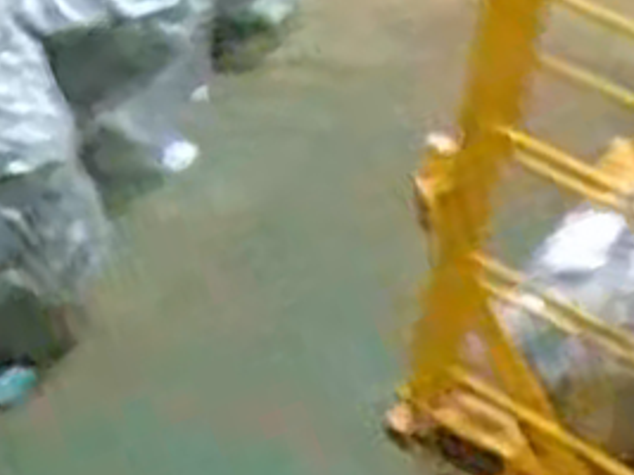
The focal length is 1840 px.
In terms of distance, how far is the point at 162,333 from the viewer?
170.8 cm

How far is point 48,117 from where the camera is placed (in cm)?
166.8

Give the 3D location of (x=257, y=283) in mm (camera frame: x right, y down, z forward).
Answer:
(-57, 45, 1781)

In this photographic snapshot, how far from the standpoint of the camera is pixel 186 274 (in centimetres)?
176.4

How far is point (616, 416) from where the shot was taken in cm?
134.3

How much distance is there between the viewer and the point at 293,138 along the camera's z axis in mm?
1944

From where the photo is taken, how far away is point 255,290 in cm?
177.4

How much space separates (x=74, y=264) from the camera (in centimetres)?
169.1

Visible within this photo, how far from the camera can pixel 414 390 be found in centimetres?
142.4

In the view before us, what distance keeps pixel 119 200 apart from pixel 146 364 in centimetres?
21.8

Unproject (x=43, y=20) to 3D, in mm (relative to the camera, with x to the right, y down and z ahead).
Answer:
(-262, -209, 1761)

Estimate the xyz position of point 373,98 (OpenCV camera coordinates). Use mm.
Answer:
(61, -150, 2013)

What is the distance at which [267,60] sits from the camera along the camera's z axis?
2033 millimetres

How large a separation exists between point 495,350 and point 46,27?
2.048ft
